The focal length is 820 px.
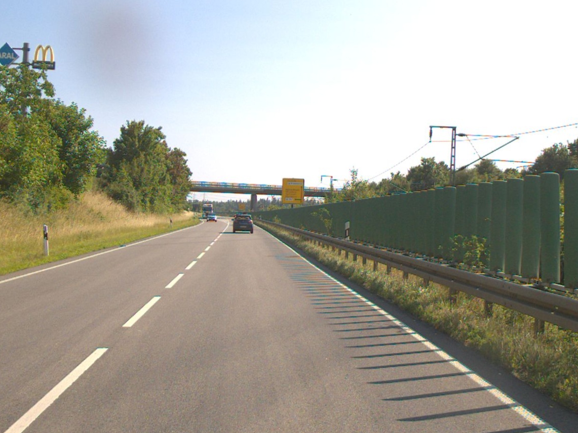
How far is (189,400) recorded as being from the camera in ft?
22.4

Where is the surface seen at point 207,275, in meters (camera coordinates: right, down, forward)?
(-2.15, 1.47, 21.45)

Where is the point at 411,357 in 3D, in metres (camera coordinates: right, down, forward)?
(1.32, 1.46, 8.91)

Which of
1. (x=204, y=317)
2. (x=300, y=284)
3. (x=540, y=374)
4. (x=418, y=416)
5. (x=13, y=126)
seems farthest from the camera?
(x=13, y=126)

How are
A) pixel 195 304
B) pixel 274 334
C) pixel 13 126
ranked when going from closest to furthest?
pixel 274 334 < pixel 195 304 < pixel 13 126

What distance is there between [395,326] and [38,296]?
754 centimetres

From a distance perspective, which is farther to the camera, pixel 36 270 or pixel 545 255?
pixel 36 270

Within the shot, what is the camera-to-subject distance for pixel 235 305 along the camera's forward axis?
562 inches

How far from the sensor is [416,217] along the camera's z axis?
1666cm

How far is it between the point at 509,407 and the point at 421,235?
9.40 metres

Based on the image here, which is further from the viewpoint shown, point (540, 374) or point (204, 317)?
point (204, 317)

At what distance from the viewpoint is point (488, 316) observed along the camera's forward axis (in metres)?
11.6

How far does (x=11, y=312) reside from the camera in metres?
13.0

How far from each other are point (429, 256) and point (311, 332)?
5.07 m

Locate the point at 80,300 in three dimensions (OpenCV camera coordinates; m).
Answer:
(-3.82, 1.47, 14.87)

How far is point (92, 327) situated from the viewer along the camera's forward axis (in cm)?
1122

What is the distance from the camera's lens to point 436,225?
14747 mm

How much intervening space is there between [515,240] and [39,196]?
114 ft

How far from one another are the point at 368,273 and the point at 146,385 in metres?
13.3

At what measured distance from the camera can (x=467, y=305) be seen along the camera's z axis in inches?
523

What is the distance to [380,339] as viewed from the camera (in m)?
10.3

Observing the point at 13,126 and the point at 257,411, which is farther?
the point at 13,126

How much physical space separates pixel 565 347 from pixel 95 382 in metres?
5.16
